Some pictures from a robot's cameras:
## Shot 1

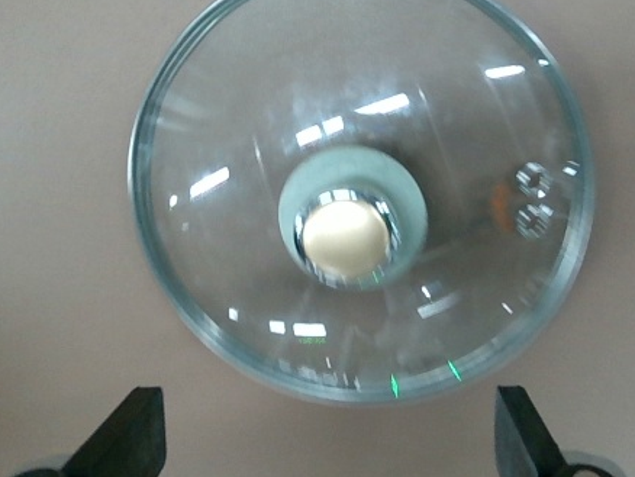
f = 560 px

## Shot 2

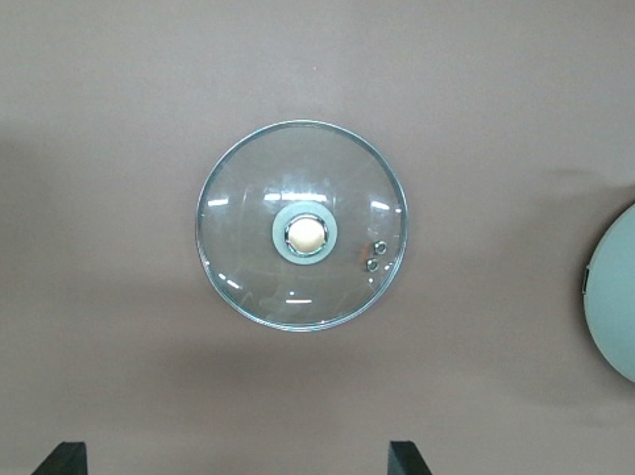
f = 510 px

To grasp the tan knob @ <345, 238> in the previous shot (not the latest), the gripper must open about 38mm.
